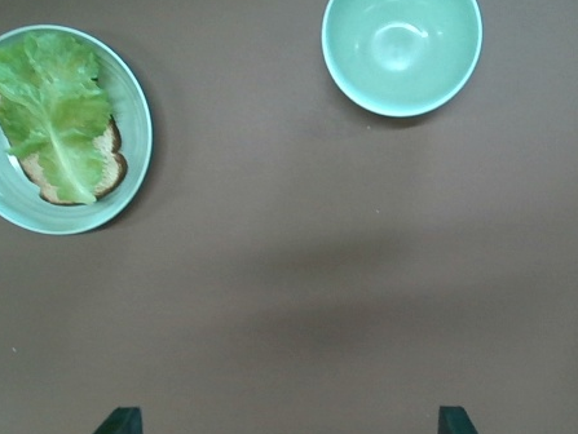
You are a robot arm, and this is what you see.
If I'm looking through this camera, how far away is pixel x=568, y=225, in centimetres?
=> 46.6
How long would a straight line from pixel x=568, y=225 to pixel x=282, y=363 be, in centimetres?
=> 31.7
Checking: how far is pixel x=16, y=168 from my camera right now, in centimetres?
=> 52.7
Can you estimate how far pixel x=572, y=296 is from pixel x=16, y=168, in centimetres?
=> 57.2
